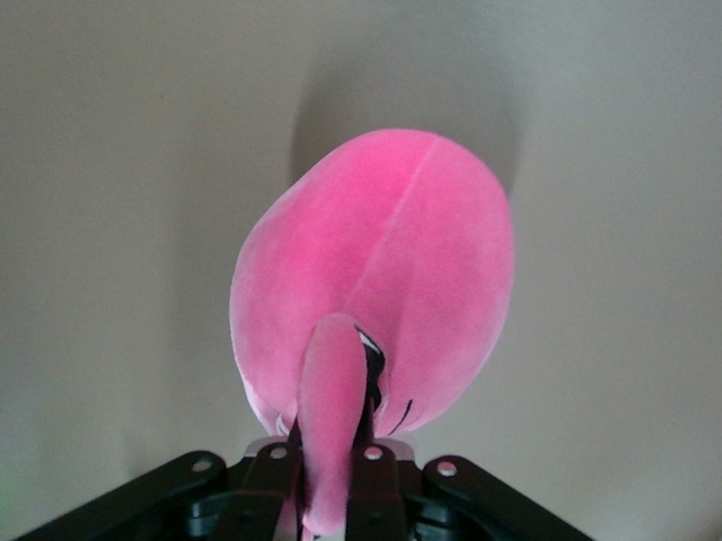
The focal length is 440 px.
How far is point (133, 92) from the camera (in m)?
0.32
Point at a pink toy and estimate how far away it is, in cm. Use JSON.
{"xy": [385, 250], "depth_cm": 17.5}
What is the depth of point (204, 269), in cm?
36.7
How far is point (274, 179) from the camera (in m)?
0.32
